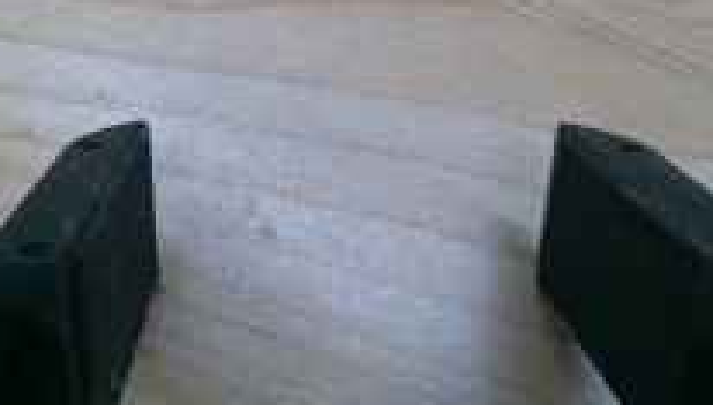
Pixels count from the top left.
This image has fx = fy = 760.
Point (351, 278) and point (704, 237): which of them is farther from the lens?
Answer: Point (351, 278)
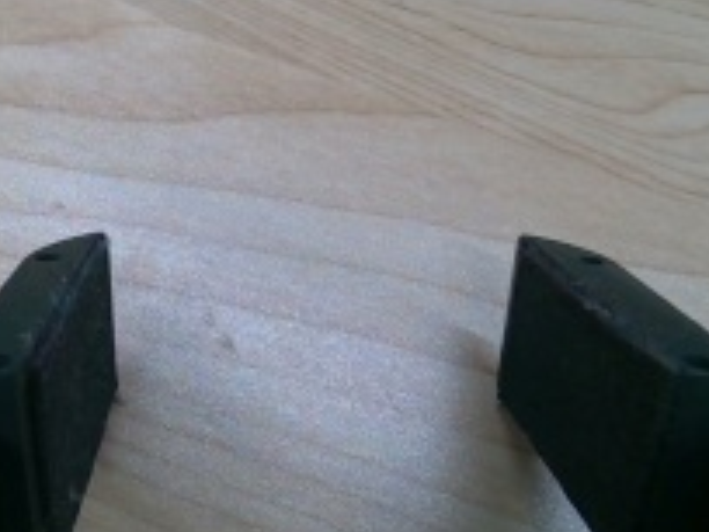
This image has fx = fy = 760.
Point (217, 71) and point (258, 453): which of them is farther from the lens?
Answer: Point (217, 71)
